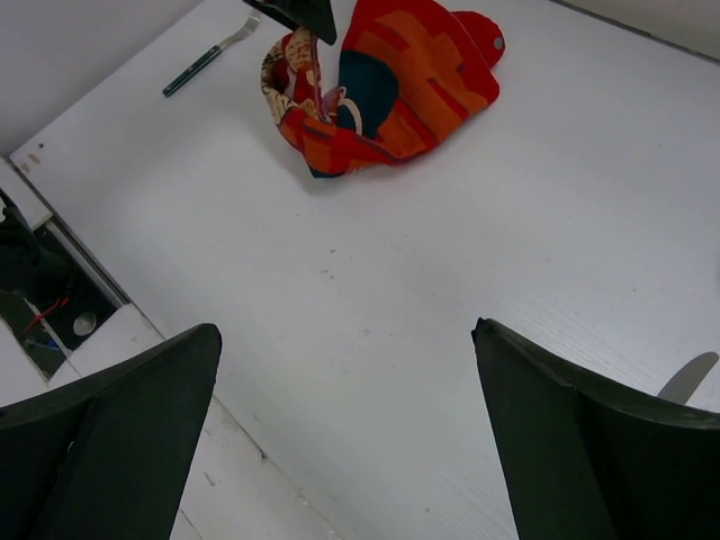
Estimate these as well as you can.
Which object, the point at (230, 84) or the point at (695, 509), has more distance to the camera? The point at (230, 84).
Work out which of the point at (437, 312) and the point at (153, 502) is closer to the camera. The point at (153, 502).
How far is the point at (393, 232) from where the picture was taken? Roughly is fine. 20 inches.
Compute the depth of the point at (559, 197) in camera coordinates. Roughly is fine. 20 inches.
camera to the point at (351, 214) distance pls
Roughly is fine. 21 inches.
